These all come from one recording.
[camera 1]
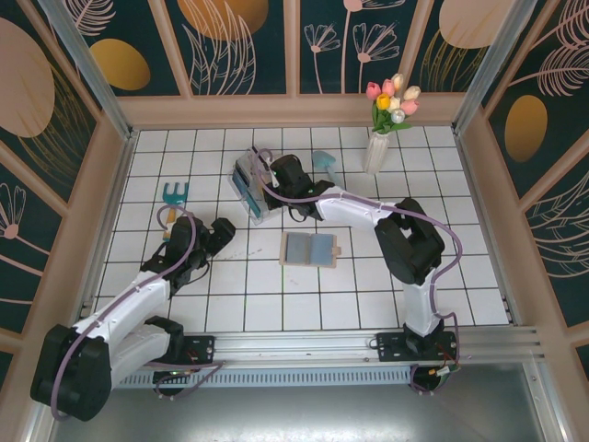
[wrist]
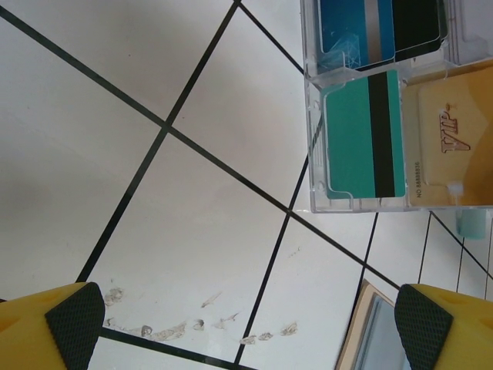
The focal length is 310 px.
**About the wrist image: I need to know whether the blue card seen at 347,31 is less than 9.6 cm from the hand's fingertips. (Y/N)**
N

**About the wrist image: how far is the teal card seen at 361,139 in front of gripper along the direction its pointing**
13.6 cm

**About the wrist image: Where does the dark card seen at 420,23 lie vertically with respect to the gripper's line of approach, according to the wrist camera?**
up 8.0 cm

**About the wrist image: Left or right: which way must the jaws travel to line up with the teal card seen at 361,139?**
right

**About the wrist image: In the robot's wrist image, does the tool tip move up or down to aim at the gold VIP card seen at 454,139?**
up

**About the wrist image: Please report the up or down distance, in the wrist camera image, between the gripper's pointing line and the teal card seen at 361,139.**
up 0.8 cm

